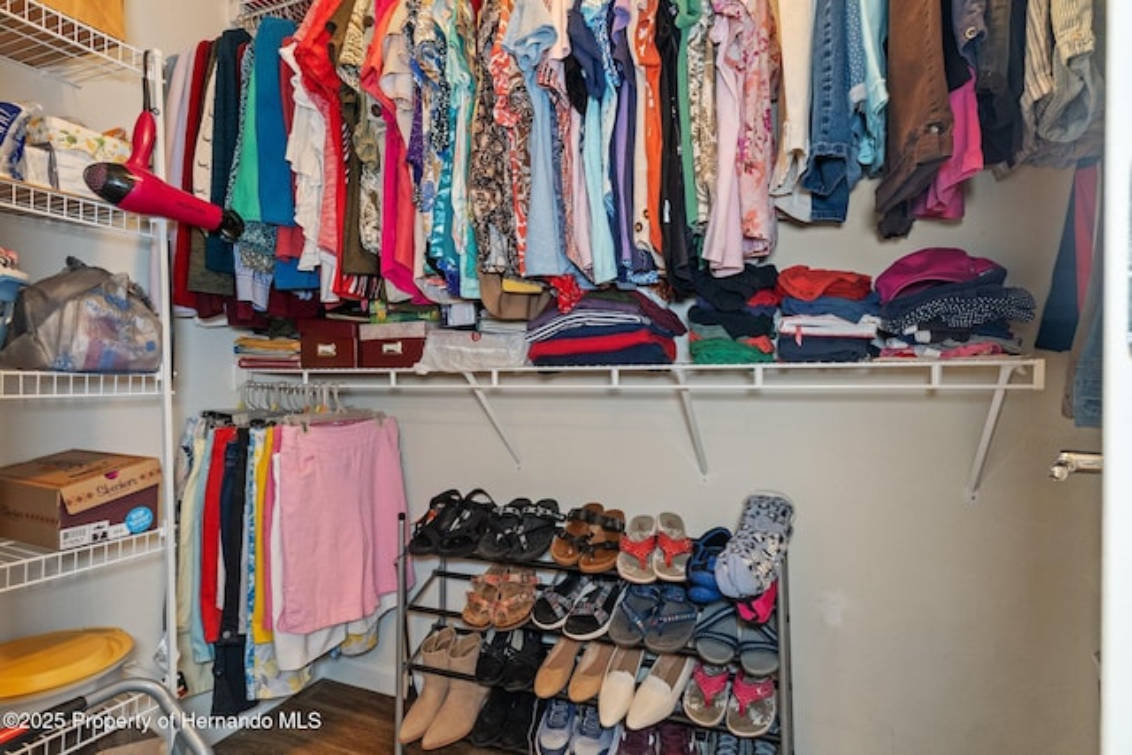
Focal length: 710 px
- So how far away from us is the slipper at (756,547) in this picture?
- ~147 centimetres
- Need depth of the flat shoe on bottom shelf at (619,685) from the camera.
- ~157 centimetres
- When you look at this picture and think about how far things are from the camera, which would you say is nearer, the spot at (336,331) or the folded clothes stack at (605,331)?
- The folded clothes stack at (605,331)
- Given 300 centimetres, is the spot at (736,430) nearer the camera than that? Return a boolean.
- True
- So is the flip flop at (637,550) further from the camera than 100 centimetres, would you say? Return a boolean.
- True
- Distance of the flat shoe on bottom shelf at (619,685) relative to the flip flop at (637,550)?
- ~30 centimetres
